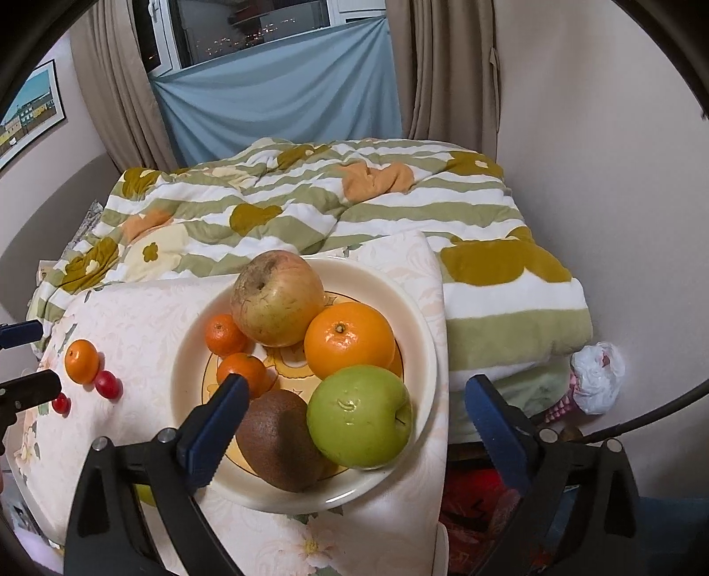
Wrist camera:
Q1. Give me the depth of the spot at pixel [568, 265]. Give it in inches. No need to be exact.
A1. 23 in.

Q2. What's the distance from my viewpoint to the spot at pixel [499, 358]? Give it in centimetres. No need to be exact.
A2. 34 cm.

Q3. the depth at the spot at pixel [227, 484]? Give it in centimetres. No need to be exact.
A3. 12 cm.

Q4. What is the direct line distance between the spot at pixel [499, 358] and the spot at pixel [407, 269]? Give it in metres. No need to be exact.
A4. 0.21 m.

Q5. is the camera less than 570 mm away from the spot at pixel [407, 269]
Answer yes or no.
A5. Yes.

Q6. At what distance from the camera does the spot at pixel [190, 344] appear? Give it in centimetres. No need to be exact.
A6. 20 cm.

